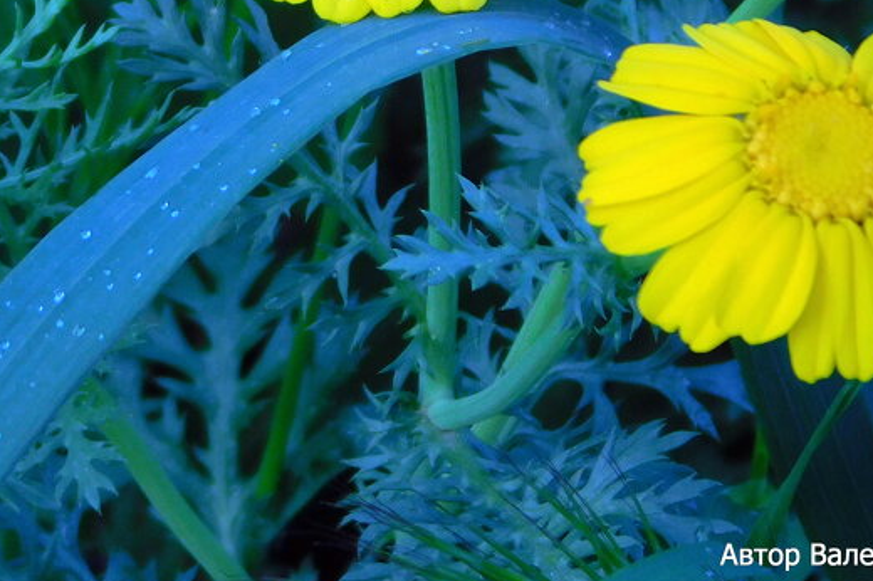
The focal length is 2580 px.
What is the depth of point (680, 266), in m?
0.178
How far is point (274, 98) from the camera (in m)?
0.194
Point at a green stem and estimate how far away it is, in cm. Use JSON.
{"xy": [444, 214], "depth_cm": 21.1}
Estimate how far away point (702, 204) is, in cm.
17.9
